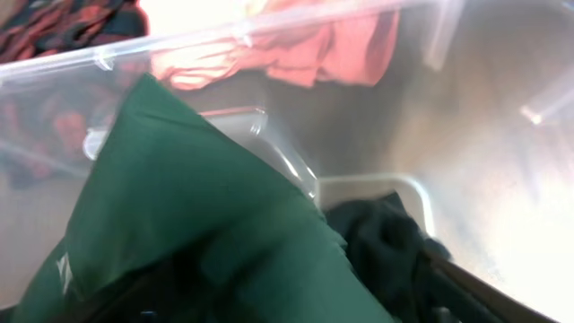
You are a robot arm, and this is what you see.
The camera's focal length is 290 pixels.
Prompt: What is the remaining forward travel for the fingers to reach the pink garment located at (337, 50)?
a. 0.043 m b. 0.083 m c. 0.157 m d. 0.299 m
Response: c

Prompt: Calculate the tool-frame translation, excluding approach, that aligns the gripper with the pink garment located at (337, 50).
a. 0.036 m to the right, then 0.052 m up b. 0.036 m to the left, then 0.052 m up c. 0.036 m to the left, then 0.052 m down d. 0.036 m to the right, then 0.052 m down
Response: a

